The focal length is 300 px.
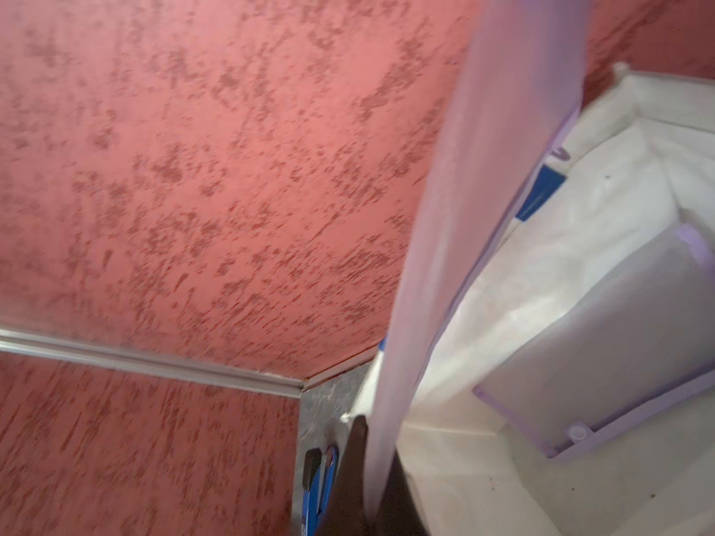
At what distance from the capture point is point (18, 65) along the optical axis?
211 mm

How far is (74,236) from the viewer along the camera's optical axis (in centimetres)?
35.8

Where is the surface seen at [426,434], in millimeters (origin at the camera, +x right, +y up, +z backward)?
(68, -150, -293)

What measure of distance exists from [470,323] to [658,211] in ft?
0.552

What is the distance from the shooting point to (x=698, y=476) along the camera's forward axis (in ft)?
0.775

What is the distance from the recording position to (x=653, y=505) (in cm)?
25.6

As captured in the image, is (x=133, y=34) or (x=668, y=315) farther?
(x=668, y=315)

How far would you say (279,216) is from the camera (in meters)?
0.338

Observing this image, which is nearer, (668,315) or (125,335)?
(668,315)

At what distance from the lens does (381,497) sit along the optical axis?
0.066 m

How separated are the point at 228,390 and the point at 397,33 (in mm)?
806

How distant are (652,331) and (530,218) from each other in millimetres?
167

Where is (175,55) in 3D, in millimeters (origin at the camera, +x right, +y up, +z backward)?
(-125, 138, -208)

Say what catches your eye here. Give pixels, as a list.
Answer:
- pencil pouch (488, 185)

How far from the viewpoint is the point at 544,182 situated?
0.687 ft

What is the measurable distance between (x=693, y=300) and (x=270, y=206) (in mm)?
394

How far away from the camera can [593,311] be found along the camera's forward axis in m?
0.282

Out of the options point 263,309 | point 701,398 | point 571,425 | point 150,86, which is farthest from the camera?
point 263,309
